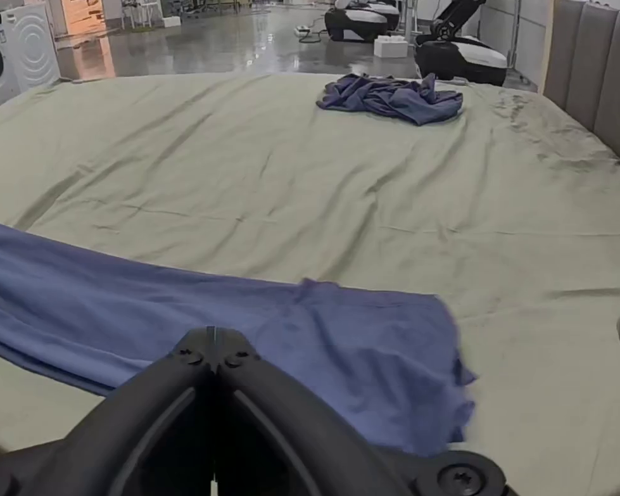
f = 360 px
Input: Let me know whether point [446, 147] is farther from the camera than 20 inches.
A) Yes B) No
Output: A
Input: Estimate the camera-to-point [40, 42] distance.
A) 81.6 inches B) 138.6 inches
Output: A
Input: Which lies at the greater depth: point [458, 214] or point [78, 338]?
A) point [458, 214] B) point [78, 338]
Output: A
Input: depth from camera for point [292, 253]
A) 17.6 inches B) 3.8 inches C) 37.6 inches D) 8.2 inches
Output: A
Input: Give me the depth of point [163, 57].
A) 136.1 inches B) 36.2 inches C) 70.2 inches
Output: A
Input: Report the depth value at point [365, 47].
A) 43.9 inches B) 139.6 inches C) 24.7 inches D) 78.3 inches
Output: B
